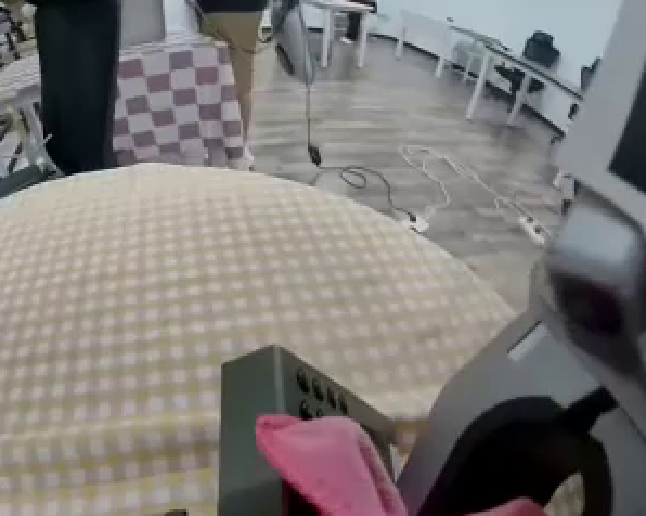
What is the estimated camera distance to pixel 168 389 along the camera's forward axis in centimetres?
21.4

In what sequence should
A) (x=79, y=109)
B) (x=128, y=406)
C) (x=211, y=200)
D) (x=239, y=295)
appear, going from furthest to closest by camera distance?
(x=79, y=109) > (x=211, y=200) > (x=239, y=295) > (x=128, y=406)

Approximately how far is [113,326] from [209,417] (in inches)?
4.88

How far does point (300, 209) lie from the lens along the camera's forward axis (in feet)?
1.377

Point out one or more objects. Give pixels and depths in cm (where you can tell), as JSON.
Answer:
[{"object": "red-and-white checked cover", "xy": [176, 102], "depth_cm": 131.7}, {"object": "black chair", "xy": [72, 14]}]

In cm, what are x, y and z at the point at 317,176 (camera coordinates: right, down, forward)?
(-2.3, -52.9, 228.4)

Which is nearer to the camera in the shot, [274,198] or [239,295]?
[239,295]

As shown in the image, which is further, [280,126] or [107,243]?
[280,126]

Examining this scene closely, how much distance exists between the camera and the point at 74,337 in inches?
8.75

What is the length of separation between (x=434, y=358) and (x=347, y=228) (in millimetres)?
176

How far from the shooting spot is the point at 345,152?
2648 millimetres

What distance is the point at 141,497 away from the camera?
15.2 centimetres

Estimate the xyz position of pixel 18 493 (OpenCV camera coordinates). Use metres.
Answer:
(-0.202, 0.157, 0.118)

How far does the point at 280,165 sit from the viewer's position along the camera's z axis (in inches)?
91.23

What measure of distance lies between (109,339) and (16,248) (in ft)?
0.680

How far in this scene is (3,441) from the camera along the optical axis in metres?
0.137

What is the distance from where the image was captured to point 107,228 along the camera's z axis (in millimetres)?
332

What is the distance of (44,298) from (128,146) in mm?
1314
